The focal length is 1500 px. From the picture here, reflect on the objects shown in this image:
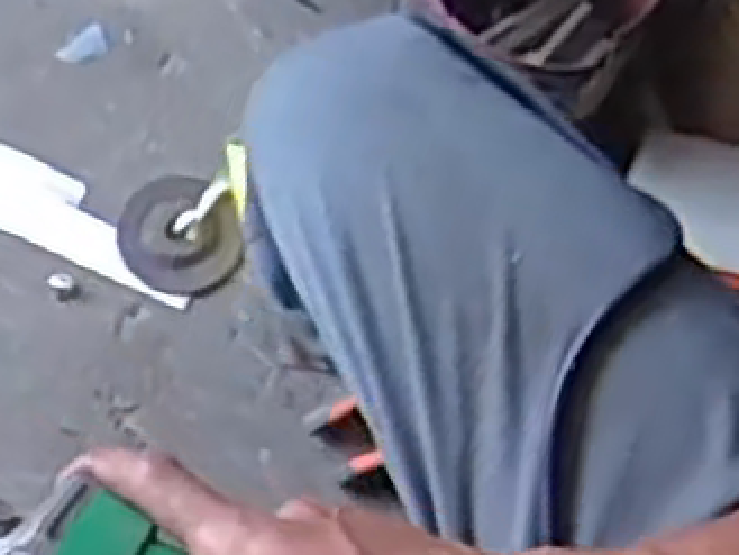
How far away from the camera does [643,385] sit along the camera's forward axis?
58.5cm

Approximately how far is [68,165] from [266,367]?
0.174m

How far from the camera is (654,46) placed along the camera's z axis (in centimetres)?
89.1

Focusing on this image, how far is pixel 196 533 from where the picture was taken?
18.90 inches

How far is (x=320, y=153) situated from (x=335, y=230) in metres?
0.033

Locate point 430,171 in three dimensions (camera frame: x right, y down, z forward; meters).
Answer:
(0.024, -0.043, 0.617)

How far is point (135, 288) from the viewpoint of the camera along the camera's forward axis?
33.84 inches

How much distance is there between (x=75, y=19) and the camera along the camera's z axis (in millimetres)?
921

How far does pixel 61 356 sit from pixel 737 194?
15.52 inches

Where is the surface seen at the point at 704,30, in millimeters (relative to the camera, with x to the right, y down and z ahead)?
(183, -137, 858)

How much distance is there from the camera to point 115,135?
0.897 meters

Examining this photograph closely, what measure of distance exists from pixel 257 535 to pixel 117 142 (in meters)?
0.476

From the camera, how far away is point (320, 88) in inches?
24.97

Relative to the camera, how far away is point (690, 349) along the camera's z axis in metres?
0.593

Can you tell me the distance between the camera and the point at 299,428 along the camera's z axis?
83.6cm

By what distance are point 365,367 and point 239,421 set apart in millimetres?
221

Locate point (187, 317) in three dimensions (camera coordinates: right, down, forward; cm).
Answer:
(-10.5, 2.3, 85.7)

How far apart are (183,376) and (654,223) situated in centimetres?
31.8
